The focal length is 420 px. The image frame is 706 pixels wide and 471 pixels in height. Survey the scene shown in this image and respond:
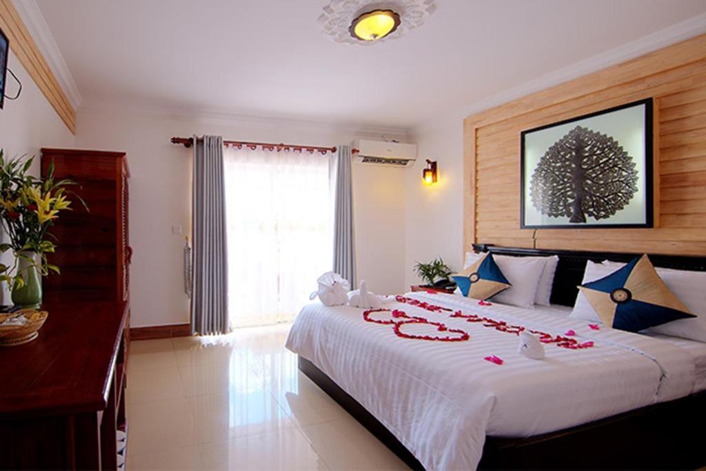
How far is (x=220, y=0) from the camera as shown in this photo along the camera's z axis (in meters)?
2.48

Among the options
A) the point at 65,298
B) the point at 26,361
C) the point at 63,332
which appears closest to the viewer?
the point at 26,361

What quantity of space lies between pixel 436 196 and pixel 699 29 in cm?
293

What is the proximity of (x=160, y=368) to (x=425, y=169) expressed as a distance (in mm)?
3650

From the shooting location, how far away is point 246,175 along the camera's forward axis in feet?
16.6

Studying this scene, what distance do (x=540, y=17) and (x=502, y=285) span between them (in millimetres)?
1993

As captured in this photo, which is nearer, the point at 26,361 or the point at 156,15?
the point at 26,361

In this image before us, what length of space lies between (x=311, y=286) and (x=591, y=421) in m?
3.91

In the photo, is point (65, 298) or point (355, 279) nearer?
point (65, 298)

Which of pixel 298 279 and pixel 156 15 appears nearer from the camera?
pixel 156 15

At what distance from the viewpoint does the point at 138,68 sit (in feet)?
11.7

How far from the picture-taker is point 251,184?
510cm

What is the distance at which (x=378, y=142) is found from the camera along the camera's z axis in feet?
18.1

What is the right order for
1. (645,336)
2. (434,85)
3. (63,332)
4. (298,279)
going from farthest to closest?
(298,279)
(434,85)
(645,336)
(63,332)

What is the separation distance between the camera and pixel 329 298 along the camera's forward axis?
3.34m

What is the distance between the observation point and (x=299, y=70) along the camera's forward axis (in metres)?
3.61

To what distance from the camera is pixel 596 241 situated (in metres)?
3.36

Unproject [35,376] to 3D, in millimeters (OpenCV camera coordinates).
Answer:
(-931, 414, 1227)

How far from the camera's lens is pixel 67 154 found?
3.23 metres

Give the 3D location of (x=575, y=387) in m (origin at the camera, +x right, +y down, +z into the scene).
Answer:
(0.94, 0.65, 1.77)

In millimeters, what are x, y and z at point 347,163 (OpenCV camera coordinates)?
(-76, -934, 5449)

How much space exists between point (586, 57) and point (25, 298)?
404 centimetres

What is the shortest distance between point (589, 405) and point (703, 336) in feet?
3.75
